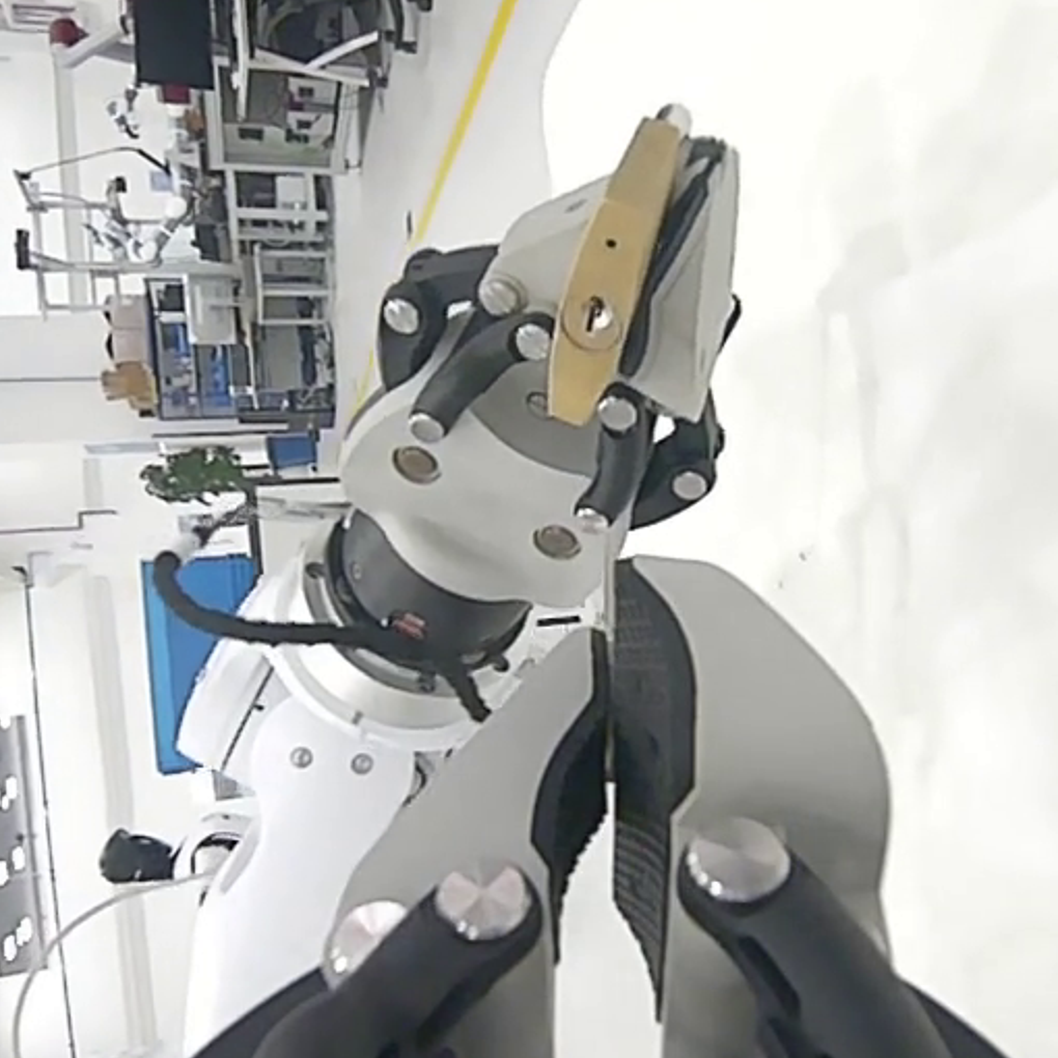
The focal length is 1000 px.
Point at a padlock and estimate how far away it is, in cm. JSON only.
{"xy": [613, 252], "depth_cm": 18.1}
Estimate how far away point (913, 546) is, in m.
0.338
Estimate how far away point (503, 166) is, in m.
3.061
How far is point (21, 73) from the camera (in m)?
5.432
